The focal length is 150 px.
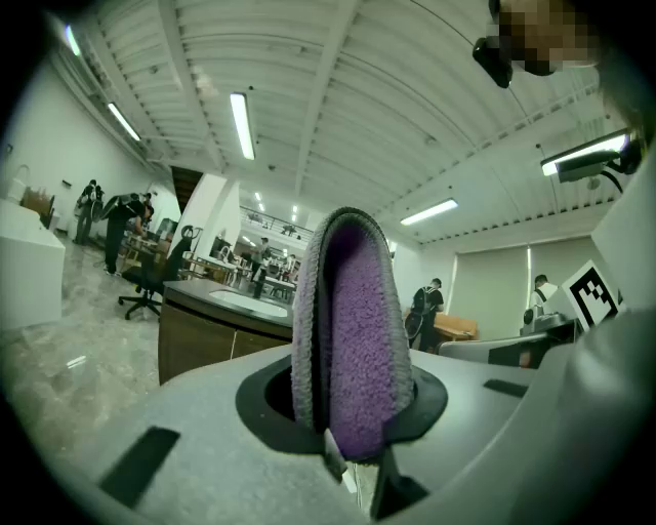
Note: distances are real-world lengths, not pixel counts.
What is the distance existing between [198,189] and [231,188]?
3.130 ft

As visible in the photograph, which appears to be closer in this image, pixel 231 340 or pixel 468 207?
pixel 231 340

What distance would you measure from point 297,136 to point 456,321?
4.478 metres

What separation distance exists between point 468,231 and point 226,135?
5392mm

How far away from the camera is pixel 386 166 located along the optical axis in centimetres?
211.2

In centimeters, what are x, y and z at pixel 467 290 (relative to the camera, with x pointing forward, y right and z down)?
(293.3, 312.0, 64.7)

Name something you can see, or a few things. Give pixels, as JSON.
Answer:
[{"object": "fluffy purple cloth", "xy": [355, 339]}]

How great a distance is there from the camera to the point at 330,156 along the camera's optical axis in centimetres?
222.6

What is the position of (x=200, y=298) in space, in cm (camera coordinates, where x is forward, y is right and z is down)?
(55.8, -59.5, 16.0)

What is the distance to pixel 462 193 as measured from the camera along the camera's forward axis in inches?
78.07

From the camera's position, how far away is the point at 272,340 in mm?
652

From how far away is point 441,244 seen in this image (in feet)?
12.503

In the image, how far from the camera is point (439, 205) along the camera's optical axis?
2061mm

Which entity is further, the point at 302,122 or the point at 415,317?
the point at 415,317

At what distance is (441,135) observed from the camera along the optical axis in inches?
50.79

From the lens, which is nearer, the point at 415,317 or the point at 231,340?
the point at 231,340

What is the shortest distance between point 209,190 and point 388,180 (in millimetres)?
4225

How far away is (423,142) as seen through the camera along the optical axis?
4.849 ft
